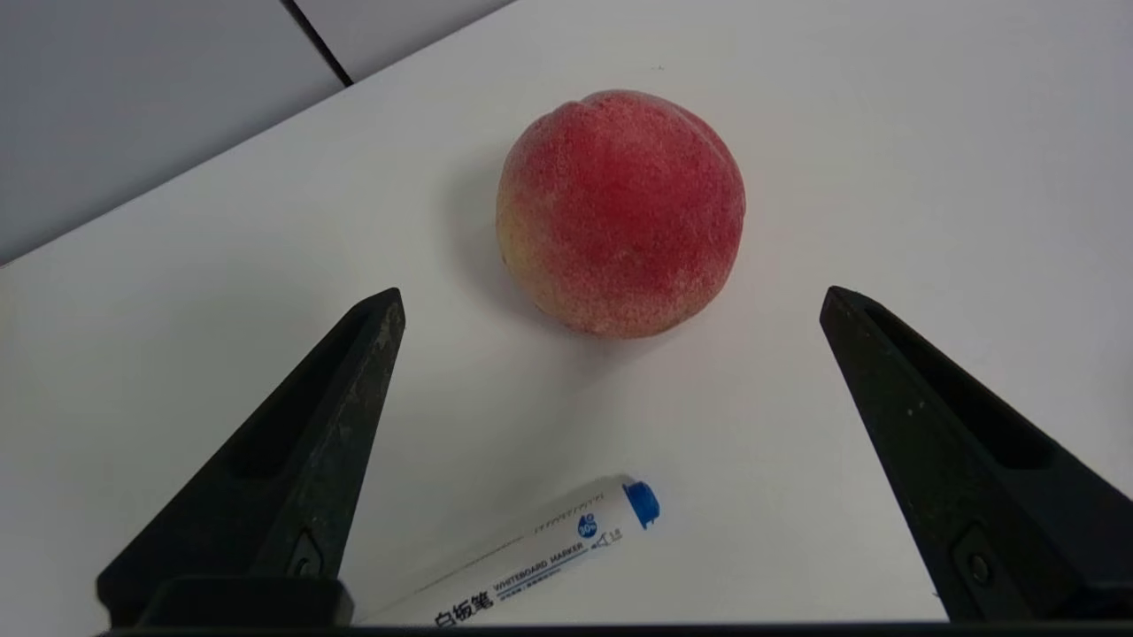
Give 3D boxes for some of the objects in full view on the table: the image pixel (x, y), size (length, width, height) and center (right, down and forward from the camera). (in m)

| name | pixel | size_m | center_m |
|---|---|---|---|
| red peach | [620, 213] | [0.070, 0.059, 0.074] | [0.016, -0.025, 0.181] |

